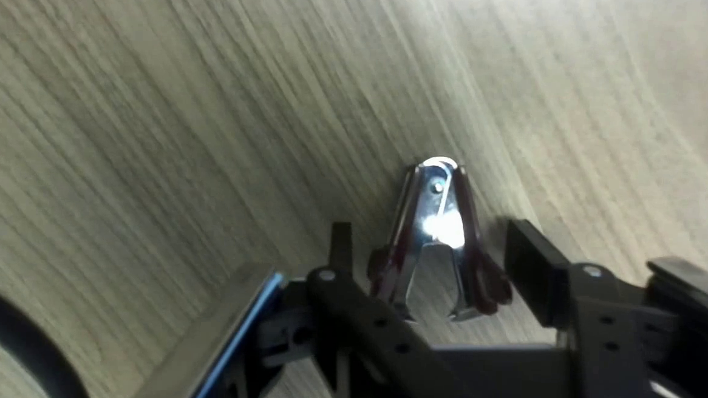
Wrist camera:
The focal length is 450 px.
Judging by eye, pixel (108, 296) is 20.5 cm from the camera.
From the viewpoint of this photo, pixel (422, 359) is 8.3 cm away.
Pixel (223, 26) sits 16.5 cm from the camera.
The distance from the camera to pixel (704, 11) is 15.3 cm.
The image puts pixel (428, 42) at a depth of 16.3 cm.
The distance of pixel (428, 42) from pixel (109, 101) is about 12.5 cm.
Pixel (108, 296) lies at a distance from pixel (223, 26) of about 13.2 cm.
The camera sees pixel (109, 101) at a depth of 17.5 cm.
